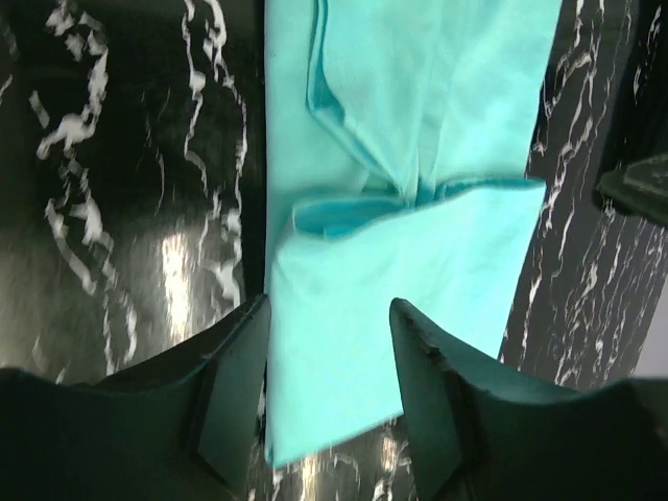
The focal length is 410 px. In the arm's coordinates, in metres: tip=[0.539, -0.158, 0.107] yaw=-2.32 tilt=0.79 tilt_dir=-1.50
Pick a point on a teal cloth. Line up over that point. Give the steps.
Teal cloth: pixel (402, 101)
Where the gripper would land: (236, 246)
Offset right in the image ≈ 0.094 m
Offset up in the image ≈ 0.075 m
Image right, in the arm's axes = (cos(yaw), sin(yaw)) = (cos(-2.32), sin(-2.32)) = (-0.681, -0.732)
Image up, in the arm's axes = (-sin(yaw), cos(yaw)) = (0.732, -0.681)
Move = offset right × image right + offset up × image up = 0.094 × (-0.681, -0.732) + 0.075 × (0.732, -0.681) = (-0.009, -0.120) m
New position = tip + move = (0.539, -0.158) + (-0.009, -0.120) = (0.530, -0.278) m
Distance to move = √((-0.009)² + (-0.120)²) = 0.120 m
Lined up to begin with (within 0.02 m)? 0.120 ≥ 0.02, so no
